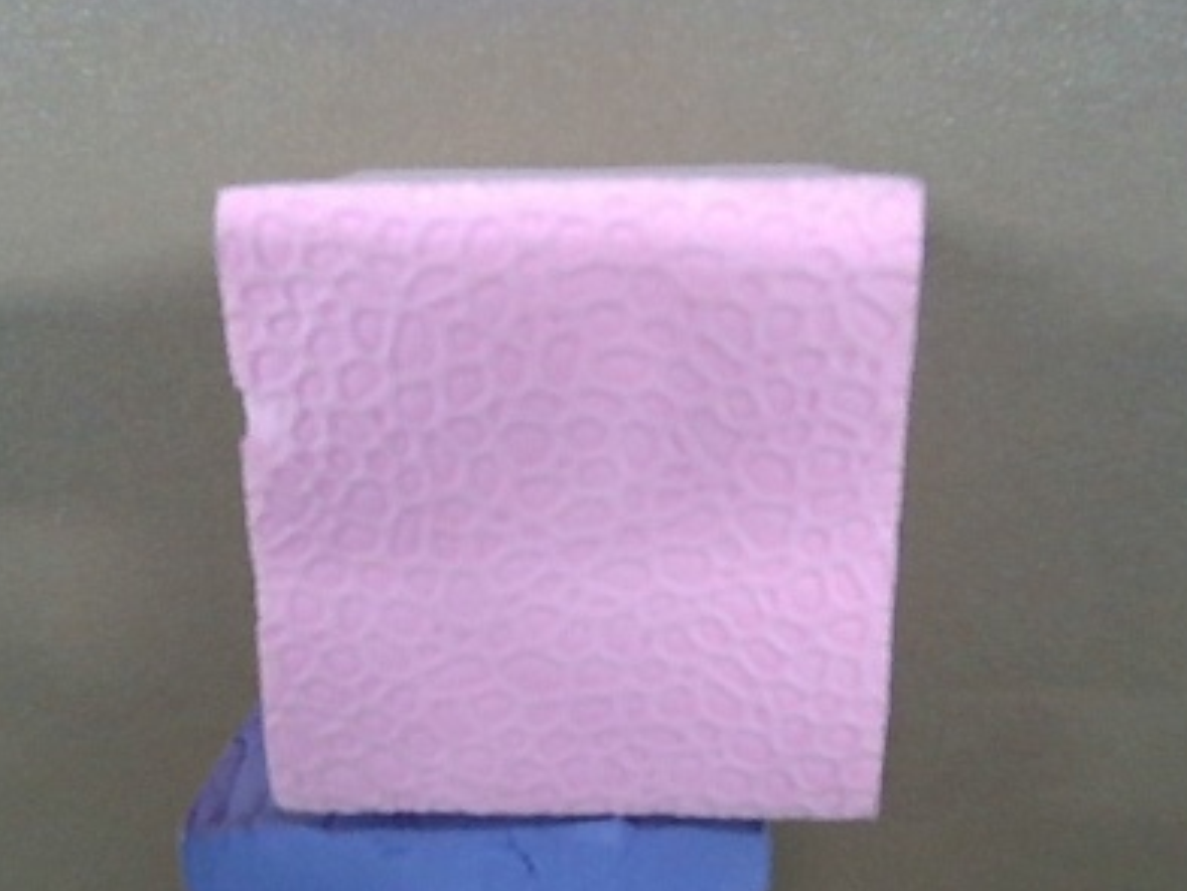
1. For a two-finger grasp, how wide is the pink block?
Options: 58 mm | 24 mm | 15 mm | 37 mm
58 mm
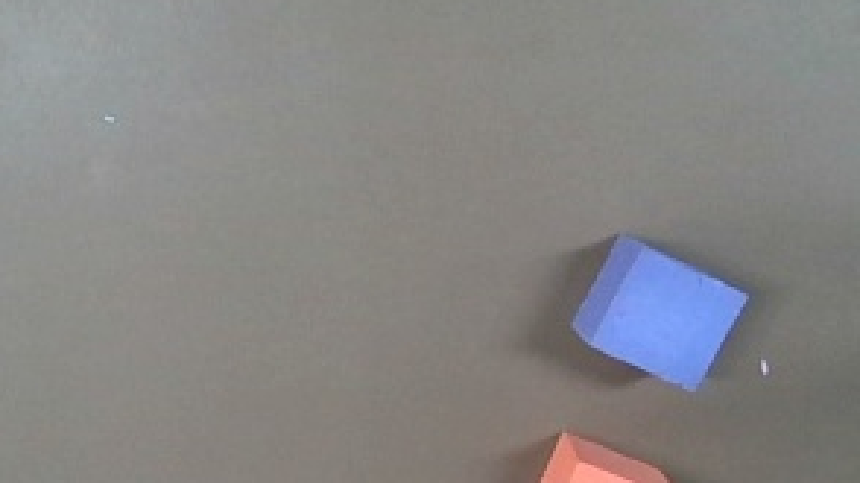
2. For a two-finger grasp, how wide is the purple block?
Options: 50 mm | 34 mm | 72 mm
72 mm
